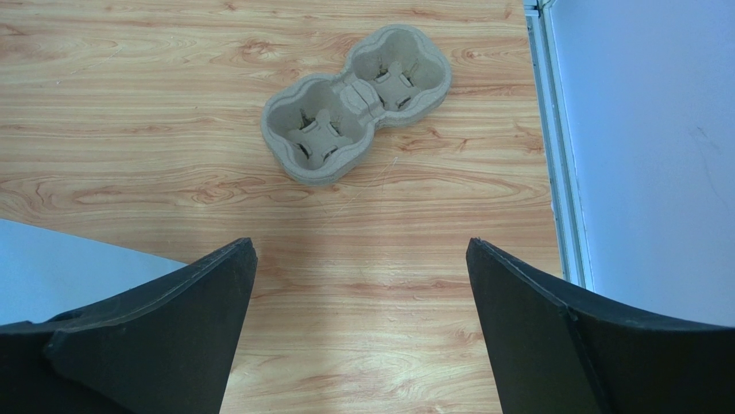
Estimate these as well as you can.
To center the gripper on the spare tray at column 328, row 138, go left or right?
left
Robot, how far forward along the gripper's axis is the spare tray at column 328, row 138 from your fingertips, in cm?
approximately 24.4 cm
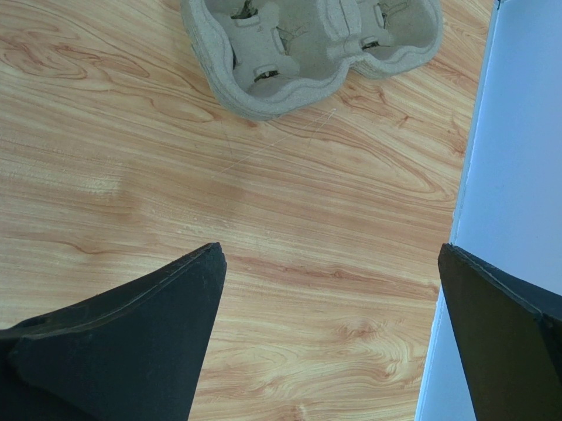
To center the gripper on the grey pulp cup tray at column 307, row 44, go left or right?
left
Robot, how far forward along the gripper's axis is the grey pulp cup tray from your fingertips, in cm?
approximately 19.5 cm
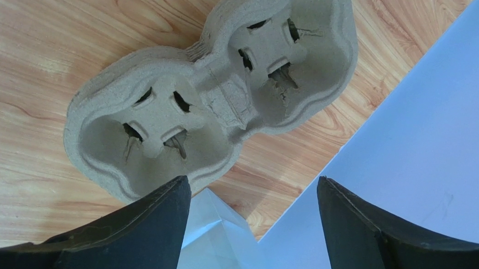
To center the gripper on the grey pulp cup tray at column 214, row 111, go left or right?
left
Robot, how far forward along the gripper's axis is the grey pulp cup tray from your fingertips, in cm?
approximately 6.7 cm
